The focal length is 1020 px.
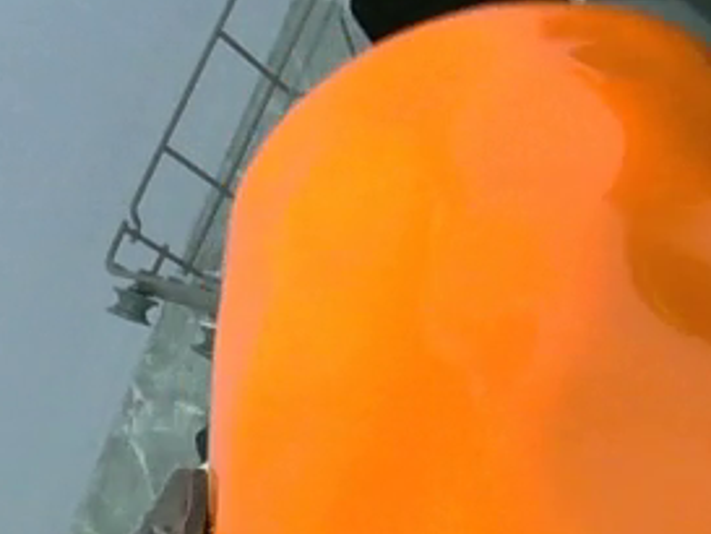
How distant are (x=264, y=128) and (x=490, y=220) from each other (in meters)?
0.66

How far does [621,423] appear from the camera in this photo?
0.285 ft

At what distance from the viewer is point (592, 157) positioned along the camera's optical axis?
10.6 cm

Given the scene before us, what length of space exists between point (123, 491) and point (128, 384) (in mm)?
82

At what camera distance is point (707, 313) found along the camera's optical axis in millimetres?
94

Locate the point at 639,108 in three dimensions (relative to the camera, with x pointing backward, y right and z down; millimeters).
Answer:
(-111, 30, -16)

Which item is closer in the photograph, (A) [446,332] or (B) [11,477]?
(A) [446,332]

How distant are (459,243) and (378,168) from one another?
1.6 cm

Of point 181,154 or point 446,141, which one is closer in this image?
point 446,141

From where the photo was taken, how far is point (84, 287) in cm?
69.1

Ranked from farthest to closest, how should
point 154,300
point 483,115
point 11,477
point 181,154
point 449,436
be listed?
point 181,154 → point 11,477 → point 154,300 → point 483,115 → point 449,436

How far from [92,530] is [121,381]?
0.11 metres

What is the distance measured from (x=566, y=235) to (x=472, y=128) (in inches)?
0.69

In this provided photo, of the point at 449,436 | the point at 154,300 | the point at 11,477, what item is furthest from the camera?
the point at 11,477

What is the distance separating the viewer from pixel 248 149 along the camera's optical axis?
74.3 centimetres

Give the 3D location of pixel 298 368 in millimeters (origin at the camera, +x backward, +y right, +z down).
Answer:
(-105, -6, 11)

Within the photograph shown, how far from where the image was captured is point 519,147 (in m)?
0.11

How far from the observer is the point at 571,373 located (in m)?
0.09

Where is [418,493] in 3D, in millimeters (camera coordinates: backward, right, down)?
(-89, 5, 20)

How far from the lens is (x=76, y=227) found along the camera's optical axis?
682 millimetres

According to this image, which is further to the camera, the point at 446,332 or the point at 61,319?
the point at 61,319

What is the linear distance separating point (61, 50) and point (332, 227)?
59.2 centimetres

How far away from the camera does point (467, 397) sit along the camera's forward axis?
0.09 meters
